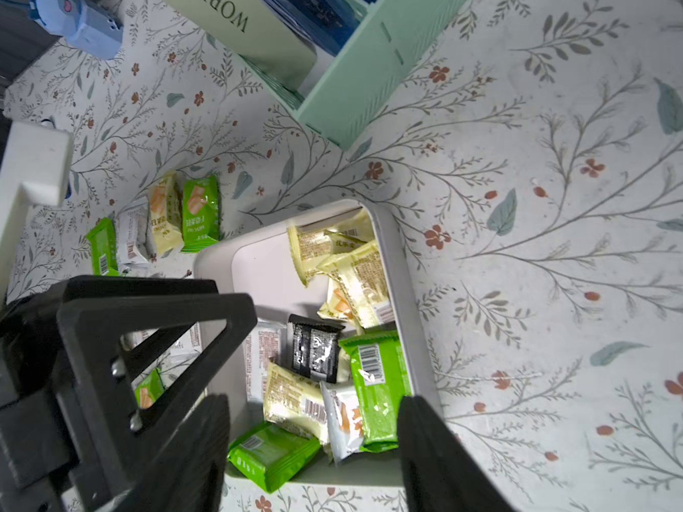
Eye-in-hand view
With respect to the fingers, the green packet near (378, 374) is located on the right.
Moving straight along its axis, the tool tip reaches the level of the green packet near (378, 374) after 11.0 cm.
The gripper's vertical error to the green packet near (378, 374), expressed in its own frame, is 11.5 cm down.
